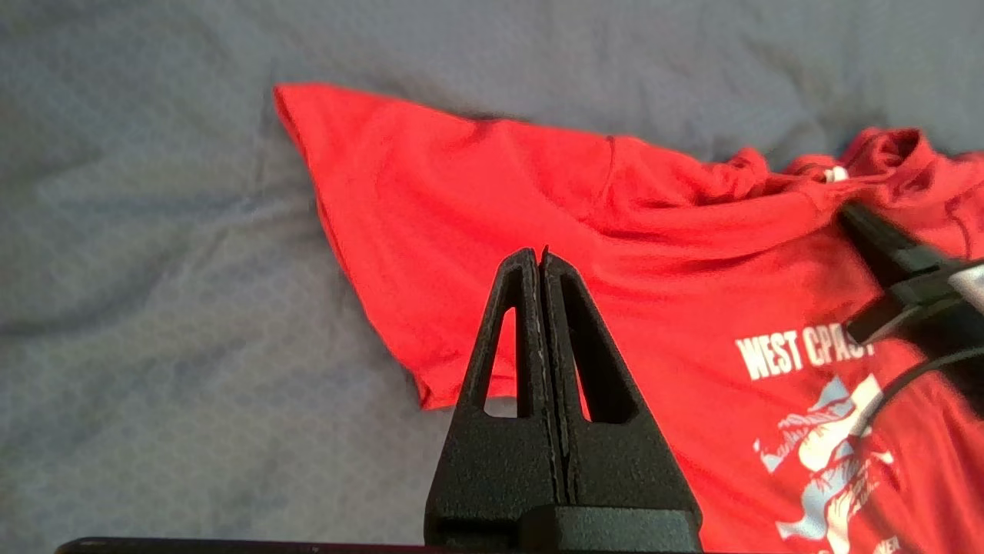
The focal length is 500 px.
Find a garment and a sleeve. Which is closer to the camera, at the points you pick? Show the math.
Garment: at (726, 275), depth ~ 30.2 cm
Sleeve: at (449, 191), depth ~ 22.3 cm
Comparison: 22.3 < 30.2
Closer to the camera: sleeve
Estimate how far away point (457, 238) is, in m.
0.229
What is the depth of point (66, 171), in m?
0.188
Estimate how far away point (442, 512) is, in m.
0.068
